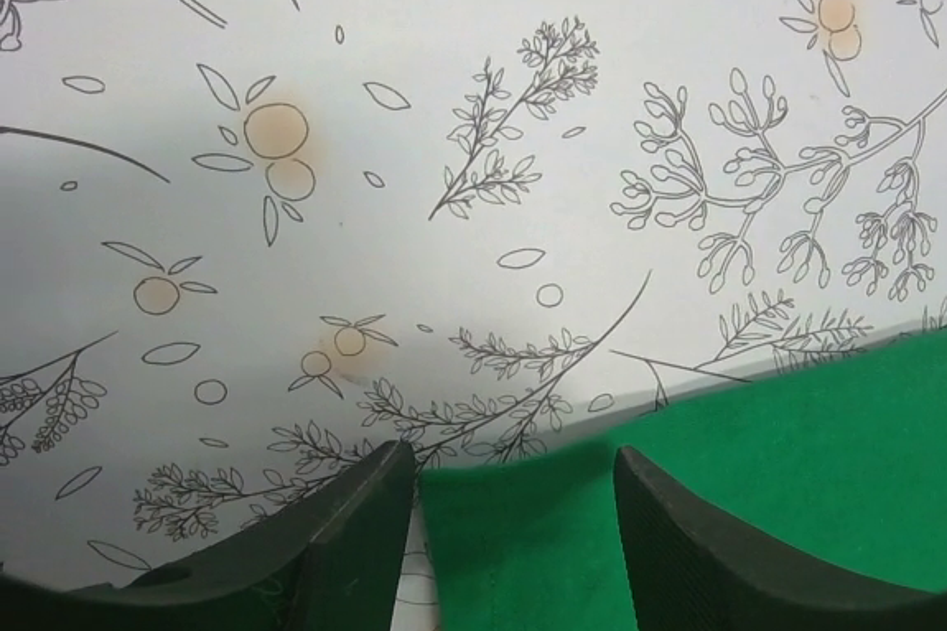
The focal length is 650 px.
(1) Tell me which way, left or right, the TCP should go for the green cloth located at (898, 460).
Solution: right
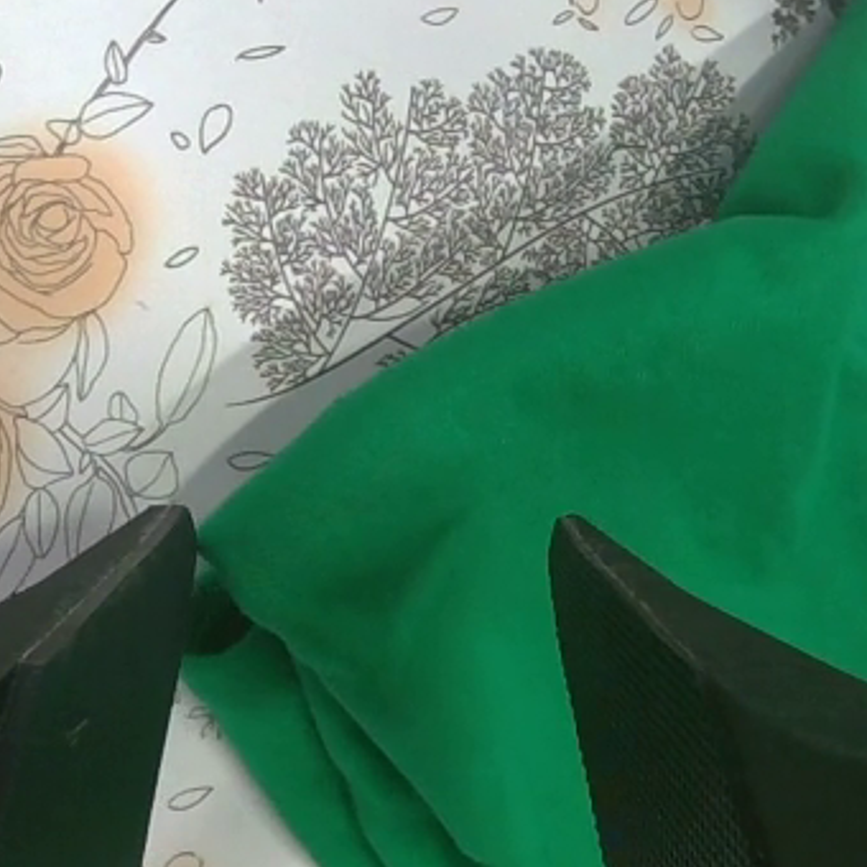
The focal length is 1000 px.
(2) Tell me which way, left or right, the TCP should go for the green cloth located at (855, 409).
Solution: right
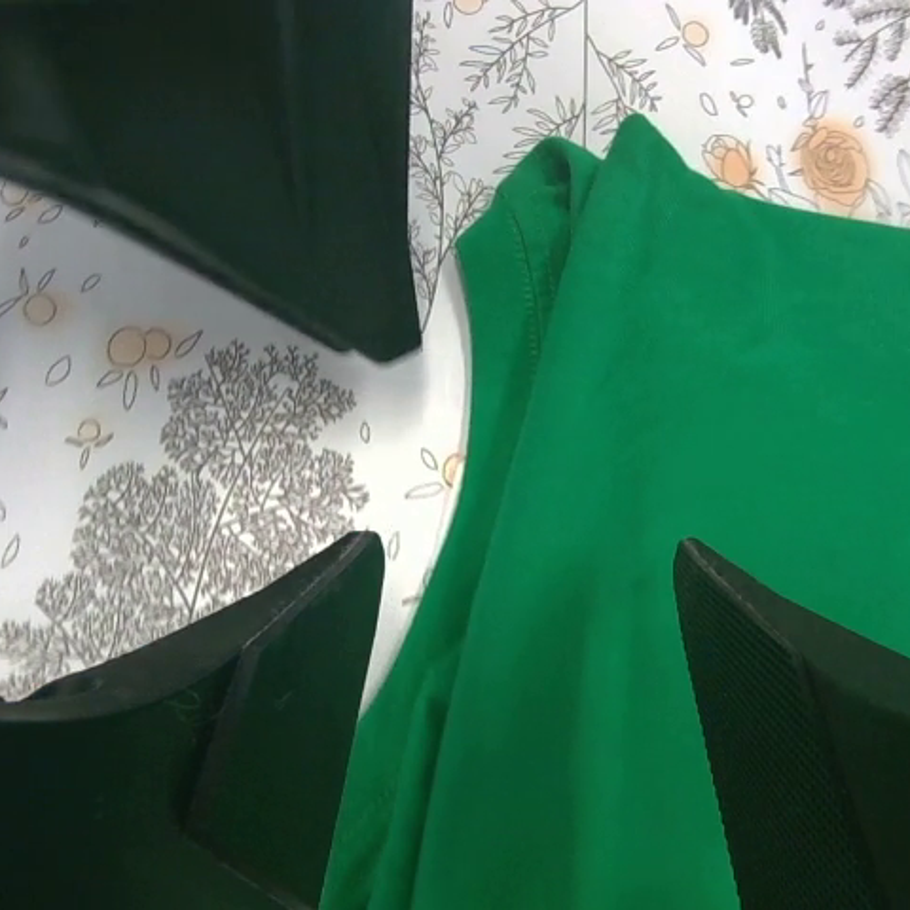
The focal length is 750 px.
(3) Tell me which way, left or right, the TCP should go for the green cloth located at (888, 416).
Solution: right
